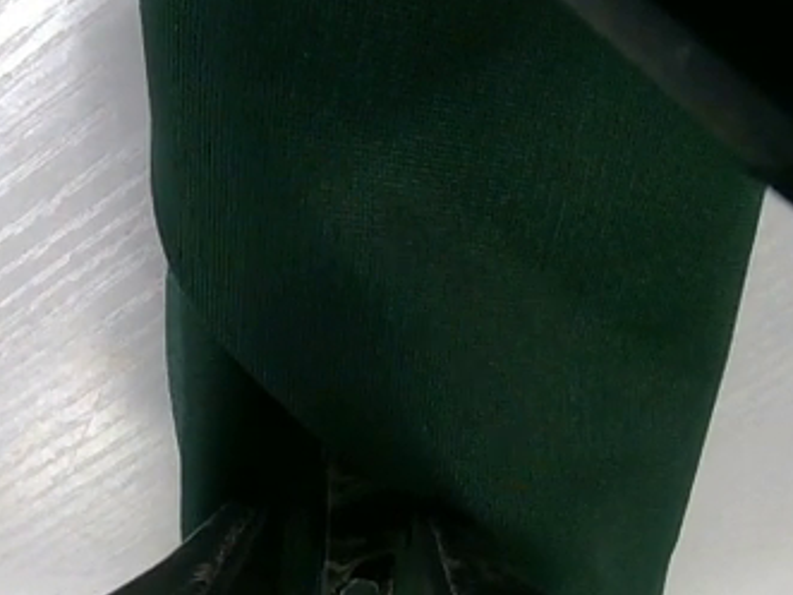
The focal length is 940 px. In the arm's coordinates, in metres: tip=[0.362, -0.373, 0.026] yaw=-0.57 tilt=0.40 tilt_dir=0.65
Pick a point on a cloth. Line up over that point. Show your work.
Cloth: at (456, 245)
Going straight down, the gripper lands at: (343, 504)
Offset right in the picture ≈ 0.017 m
Offset up in the picture ≈ 0.043 m
Picture right, in the arm's axes = (cos(yaw), sin(yaw)) = (cos(-0.57), sin(-0.57)) = (0.842, -0.540)
Picture up, in the arm's axes = (-sin(yaw), cos(yaw)) = (0.540, 0.842)
Move = offset right × picture right + offset up × picture up = 0.017 × (0.842, -0.540) + 0.043 × (0.540, 0.842) = (0.038, 0.027) m
Target = tip + move = (0.362, -0.373) + (0.038, 0.027) = (0.400, -0.346) m
Length of the move = √(0.038² + 0.027²) = 0.047 m
Lined up to begin with (within 0.02 m)? 0.047 ≥ 0.02, so no
